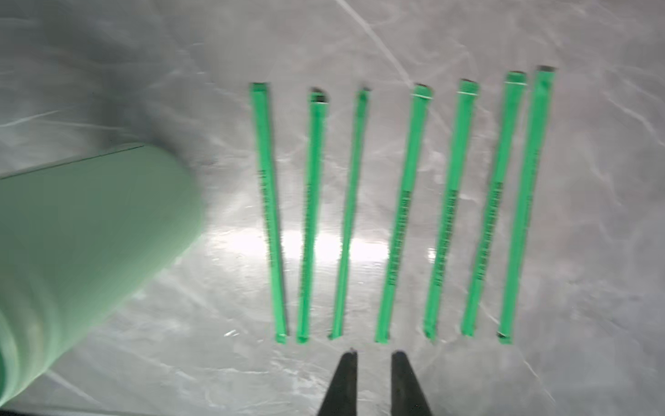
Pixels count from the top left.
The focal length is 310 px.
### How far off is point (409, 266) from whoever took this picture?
Depth: 288 mm.

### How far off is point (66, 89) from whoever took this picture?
Depth: 286 mm.

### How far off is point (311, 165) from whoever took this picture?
Depth: 271 mm.

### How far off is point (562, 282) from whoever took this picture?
Depth: 268 mm.

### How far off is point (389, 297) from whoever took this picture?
Depth: 297 mm.

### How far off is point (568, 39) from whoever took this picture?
Depth: 208 mm.

